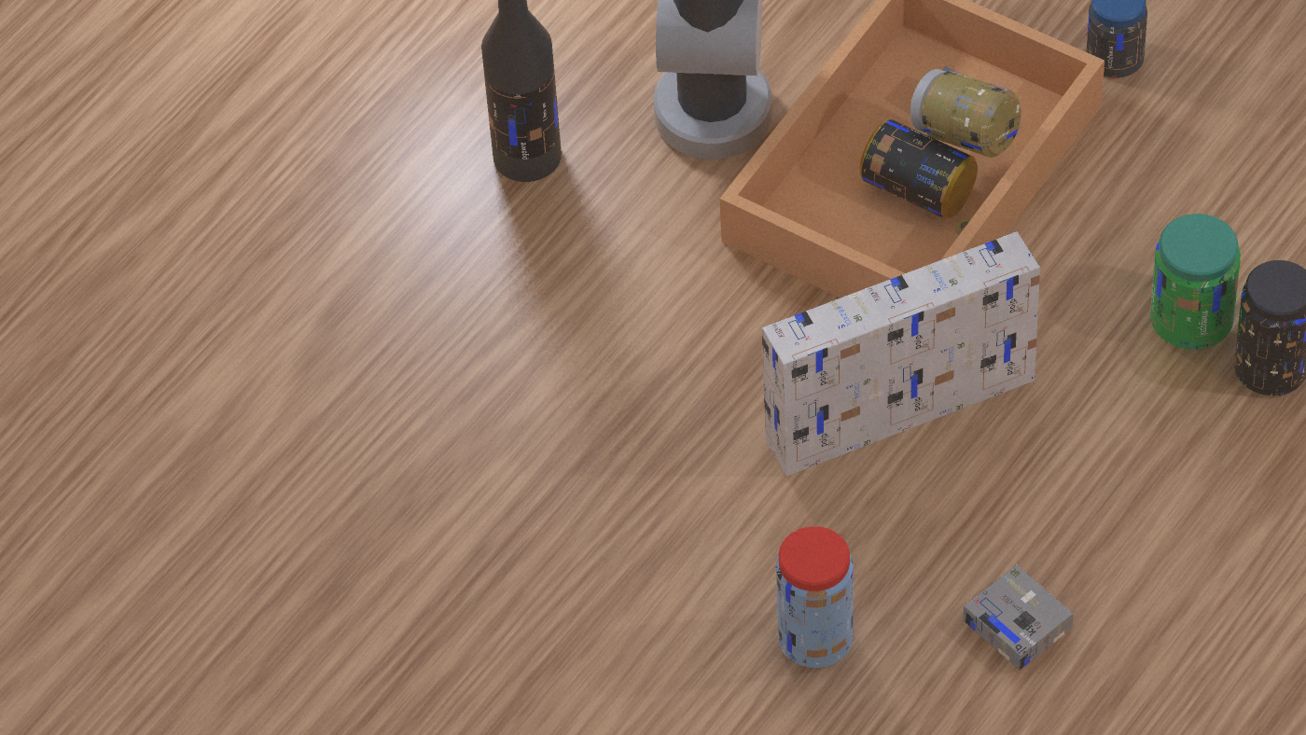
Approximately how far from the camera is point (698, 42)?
4.856 meters

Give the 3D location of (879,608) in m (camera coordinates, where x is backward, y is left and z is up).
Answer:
(-4.619, -0.231, -0.247)

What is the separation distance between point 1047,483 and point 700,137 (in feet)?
1.889

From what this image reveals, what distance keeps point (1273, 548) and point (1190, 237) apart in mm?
341

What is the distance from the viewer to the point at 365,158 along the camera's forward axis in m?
5.002

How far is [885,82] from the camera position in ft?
16.518

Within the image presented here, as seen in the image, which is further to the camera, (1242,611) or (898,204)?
(898,204)

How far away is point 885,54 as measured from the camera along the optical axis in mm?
5059

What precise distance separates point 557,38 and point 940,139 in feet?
1.592

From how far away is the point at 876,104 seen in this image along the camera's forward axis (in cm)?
501.7

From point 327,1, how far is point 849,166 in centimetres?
64.3

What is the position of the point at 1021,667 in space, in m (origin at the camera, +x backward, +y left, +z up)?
(-4.566, -0.373, -0.303)

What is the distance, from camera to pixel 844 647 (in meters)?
4.567

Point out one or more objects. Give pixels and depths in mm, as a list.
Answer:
- can (918, 169): 4872 mm

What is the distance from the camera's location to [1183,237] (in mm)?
4724

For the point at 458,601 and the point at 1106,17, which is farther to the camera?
the point at 1106,17

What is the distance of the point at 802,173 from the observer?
496.1 cm
